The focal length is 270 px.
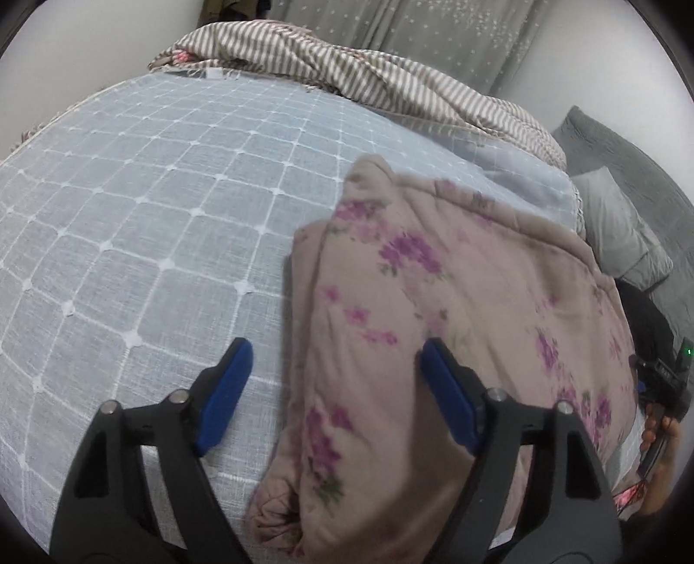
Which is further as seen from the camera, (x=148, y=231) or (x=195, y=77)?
(x=195, y=77)

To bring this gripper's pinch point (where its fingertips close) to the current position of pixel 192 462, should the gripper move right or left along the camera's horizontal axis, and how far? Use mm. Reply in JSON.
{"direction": "left", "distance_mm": 34}

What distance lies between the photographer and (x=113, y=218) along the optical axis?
18.1 cm

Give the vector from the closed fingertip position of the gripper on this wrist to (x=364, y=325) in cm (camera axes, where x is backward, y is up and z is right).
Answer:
(0.5, 1.0, 1.3)

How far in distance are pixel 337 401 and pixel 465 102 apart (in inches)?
36.32

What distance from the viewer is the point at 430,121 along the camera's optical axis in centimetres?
67.2

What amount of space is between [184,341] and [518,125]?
1.15 metres

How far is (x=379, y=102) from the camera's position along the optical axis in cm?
68.3

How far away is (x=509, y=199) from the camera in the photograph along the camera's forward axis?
65.3cm

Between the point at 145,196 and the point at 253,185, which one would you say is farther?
the point at 253,185

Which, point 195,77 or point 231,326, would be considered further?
point 195,77

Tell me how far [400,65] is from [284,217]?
782mm

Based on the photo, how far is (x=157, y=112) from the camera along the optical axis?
0.33 meters

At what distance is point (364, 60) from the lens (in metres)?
0.63

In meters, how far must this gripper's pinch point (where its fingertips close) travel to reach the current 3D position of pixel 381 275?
0.04

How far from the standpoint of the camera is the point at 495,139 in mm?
673

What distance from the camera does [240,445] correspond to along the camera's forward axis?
122 mm

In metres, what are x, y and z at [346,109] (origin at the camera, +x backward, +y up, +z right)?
(-0.623, 0.442, 0.024)

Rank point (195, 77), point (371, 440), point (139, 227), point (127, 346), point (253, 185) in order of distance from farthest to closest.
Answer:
point (195, 77) → point (253, 185) → point (139, 227) → point (127, 346) → point (371, 440)

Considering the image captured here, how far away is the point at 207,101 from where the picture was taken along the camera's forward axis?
0.42 meters

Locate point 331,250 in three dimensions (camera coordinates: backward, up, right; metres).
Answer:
(-0.156, 0.013, -0.004)

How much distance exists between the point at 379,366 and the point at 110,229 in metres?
0.24

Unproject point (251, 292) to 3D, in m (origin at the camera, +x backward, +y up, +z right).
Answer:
(-0.192, -0.015, -0.065)

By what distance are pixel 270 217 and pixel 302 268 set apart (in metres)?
0.10

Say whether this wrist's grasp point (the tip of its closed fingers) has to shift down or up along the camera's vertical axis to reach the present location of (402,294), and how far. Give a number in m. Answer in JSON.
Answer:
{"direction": "up", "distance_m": 0.023}

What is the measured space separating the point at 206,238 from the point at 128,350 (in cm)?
11.6

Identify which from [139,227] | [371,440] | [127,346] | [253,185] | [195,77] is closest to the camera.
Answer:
[371,440]
